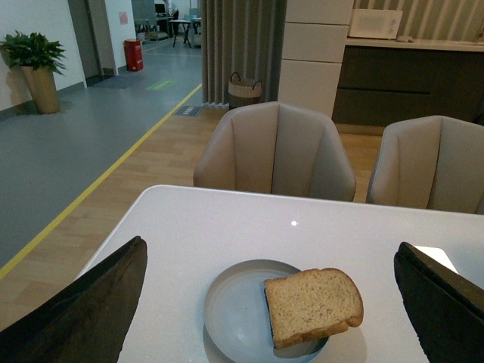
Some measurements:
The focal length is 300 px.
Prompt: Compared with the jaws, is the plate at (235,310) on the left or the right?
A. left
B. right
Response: A. left

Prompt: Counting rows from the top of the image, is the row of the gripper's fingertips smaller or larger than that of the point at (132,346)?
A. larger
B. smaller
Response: B. smaller

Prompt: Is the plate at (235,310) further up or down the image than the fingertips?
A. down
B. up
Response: A. down

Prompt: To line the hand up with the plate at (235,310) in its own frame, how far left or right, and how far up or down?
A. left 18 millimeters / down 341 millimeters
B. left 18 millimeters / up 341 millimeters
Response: A. left 18 millimeters / down 341 millimeters

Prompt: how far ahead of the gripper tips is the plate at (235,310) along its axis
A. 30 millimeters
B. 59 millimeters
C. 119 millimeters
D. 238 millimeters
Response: D. 238 millimeters

